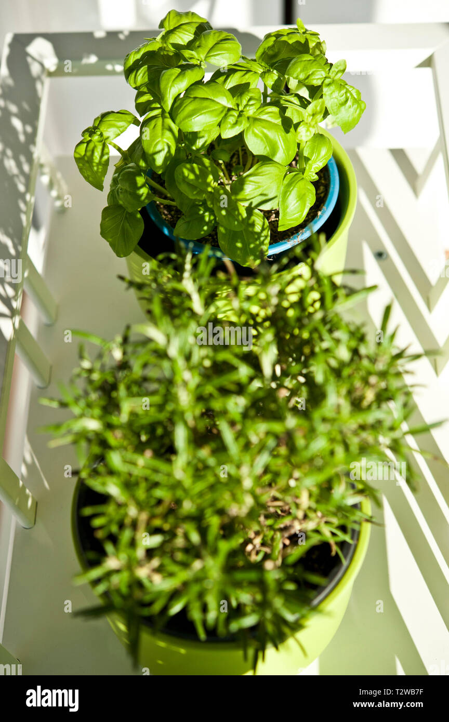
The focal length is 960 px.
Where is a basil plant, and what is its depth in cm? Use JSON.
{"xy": [219, 133], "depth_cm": 53.3}
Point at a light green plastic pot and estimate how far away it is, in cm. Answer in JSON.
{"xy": [230, 653], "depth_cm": 46.0}
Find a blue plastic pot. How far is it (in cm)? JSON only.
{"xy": [271, 247], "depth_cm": 55.6}
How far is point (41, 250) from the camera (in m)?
0.692
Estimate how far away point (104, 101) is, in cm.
68.1
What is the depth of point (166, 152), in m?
0.513
